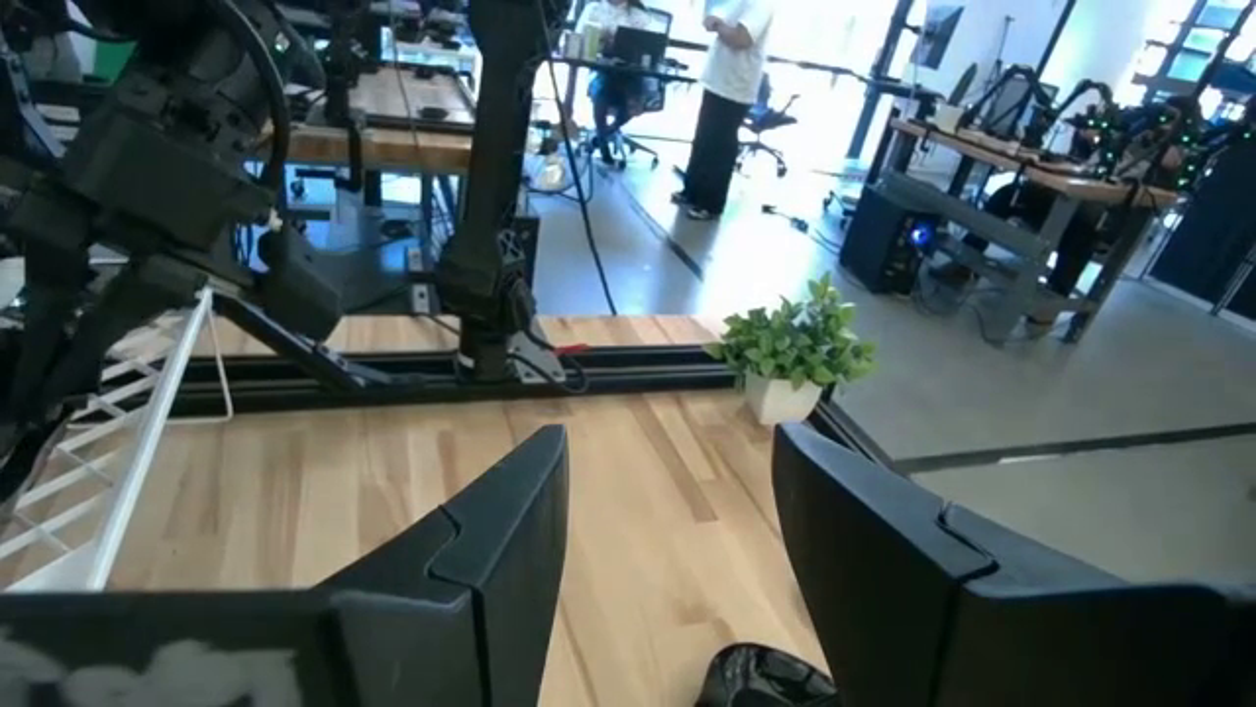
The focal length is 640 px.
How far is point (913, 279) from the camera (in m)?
3.60
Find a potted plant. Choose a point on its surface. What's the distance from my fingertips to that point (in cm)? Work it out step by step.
Where the fingertips would meet: pixel (687, 457), depth ≈ 10.9 cm
Potted plant: pixel (795, 352), depth ≈ 65.7 cm
Forward = object depth − fingertip depth = 65.7 − 10.9 = 54.8 cm
Right of the fingertips ≈ 16.5 cm
Down from the fingertips ≈ -1.4 cm
Total distance = √(forward² + right² + down²) = √(54.8² + 16.5² + (-1.4)²) = 57.2 cm
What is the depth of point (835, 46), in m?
4.58
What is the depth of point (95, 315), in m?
0.27
